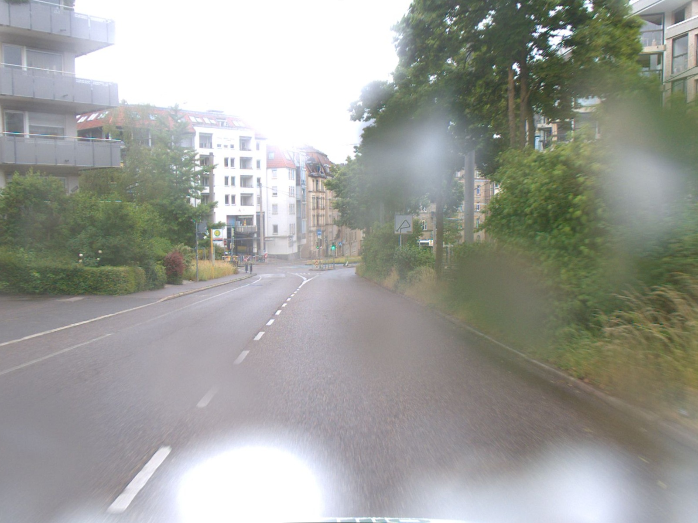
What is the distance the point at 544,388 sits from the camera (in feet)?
27.1

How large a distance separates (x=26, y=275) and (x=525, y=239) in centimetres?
2216

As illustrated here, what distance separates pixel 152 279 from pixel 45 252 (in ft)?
16.7

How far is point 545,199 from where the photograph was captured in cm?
1000

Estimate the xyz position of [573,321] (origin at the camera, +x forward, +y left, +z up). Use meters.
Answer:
(9.62, -3.04, -0.78)

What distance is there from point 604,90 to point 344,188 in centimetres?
4094

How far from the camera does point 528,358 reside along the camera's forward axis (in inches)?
406

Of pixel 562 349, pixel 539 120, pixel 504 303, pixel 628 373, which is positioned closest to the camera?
pixel 628 373

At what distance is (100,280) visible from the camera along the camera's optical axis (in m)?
27.5

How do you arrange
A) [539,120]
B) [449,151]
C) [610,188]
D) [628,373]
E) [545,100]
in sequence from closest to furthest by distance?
[628,373], [610,188], [545,100], [539,120], [449,151]

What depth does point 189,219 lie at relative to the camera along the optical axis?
57.8 meters

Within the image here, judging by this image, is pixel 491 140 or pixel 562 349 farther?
pixel 491 140

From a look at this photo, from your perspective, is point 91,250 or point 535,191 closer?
point 535,191

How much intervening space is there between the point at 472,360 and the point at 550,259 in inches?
72.9

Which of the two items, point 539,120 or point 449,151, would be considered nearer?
point 539,120

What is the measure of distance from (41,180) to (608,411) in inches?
1074

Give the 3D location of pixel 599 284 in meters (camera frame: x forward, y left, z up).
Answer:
(8.41, -2.97, -0.26)

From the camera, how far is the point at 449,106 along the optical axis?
15.6 metres

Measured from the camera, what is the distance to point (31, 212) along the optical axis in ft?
96.2

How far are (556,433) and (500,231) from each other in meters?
7.38

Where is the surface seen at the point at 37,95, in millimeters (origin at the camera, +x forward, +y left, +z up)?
(31199, 13907, 7088)

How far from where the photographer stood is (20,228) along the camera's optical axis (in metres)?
28.6

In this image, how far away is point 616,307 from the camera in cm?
825
